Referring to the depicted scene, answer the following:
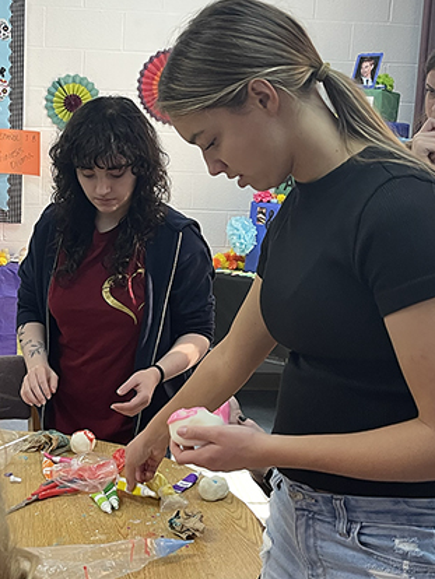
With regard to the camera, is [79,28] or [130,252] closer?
[130,252]

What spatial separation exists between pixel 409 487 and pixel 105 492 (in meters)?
0.68

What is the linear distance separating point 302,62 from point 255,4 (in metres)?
0.10

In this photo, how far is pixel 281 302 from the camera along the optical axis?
3.96 feet

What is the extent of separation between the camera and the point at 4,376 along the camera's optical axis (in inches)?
89.8

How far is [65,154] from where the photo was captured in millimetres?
2023

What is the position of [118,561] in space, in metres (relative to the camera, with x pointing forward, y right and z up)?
(1.40, -0.16, -0.43)

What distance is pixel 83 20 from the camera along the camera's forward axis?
473 cm

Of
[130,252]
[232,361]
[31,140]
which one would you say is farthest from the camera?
[31,140]

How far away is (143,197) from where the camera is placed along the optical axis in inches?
81.2

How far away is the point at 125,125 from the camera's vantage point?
6.55 ft

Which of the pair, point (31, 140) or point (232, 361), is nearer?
point (232, 361)

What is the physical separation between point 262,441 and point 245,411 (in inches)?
137

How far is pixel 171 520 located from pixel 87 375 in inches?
23.6

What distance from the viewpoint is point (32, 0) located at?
15.3 ft

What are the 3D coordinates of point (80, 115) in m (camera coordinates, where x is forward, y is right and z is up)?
(2.04, -0.31, 0.40)

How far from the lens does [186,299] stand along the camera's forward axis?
83.0 inches

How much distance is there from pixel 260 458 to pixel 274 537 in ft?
0.74

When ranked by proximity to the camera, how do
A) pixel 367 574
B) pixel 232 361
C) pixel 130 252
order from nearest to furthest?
pixel 367 574
pixel 232 361
pixel 130 252

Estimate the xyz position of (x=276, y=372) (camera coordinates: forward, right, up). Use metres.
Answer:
(4.60, 0.29, -0.43)

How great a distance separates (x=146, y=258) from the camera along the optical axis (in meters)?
2.05

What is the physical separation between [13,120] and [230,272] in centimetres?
145

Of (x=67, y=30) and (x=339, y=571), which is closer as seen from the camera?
(x=339, y=571)
